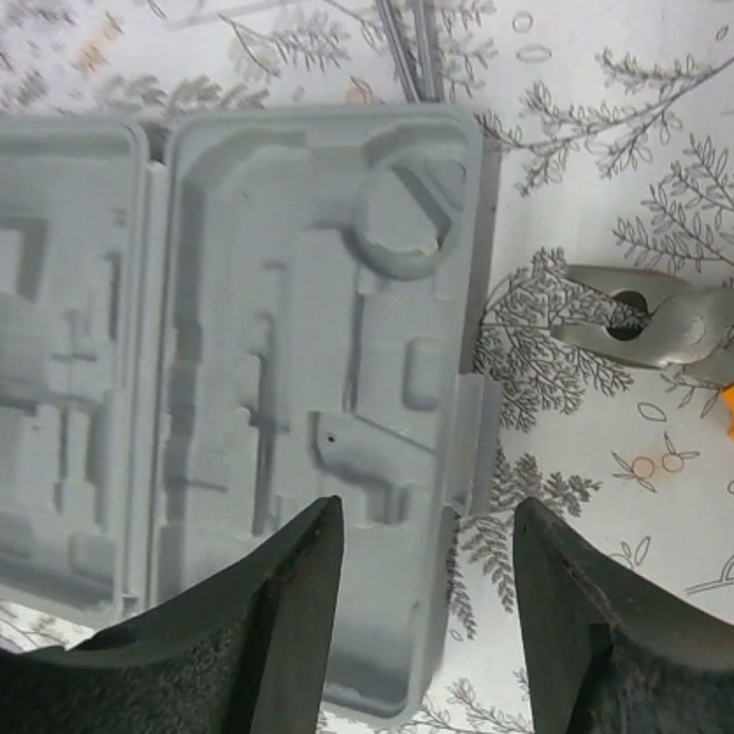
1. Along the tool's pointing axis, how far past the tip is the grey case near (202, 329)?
11.5 cm.
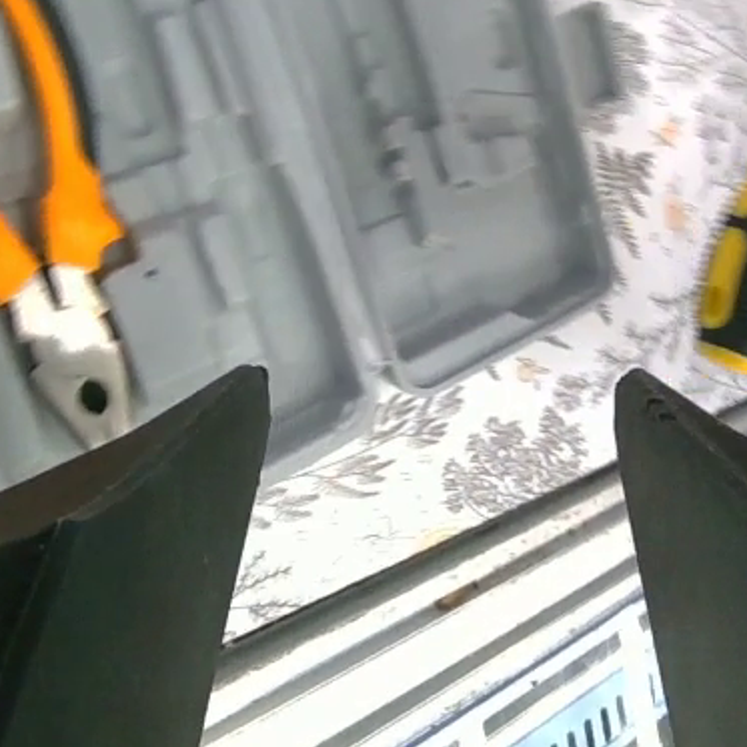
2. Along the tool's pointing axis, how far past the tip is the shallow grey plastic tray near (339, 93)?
15.4 cm.
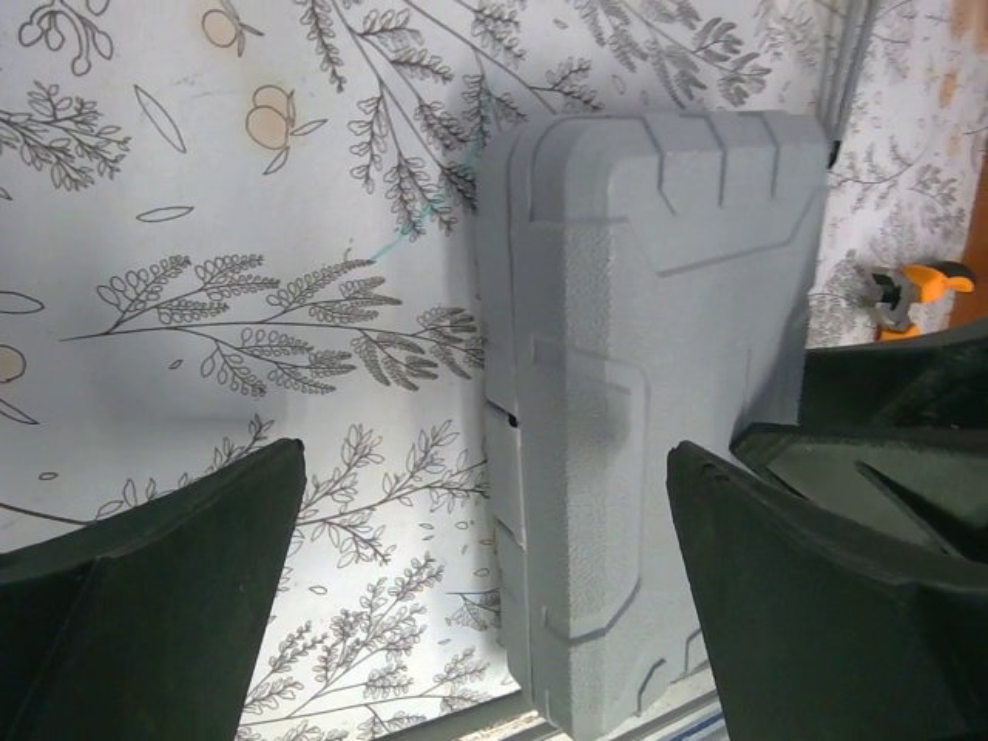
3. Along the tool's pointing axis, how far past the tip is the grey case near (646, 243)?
3.7 cm.
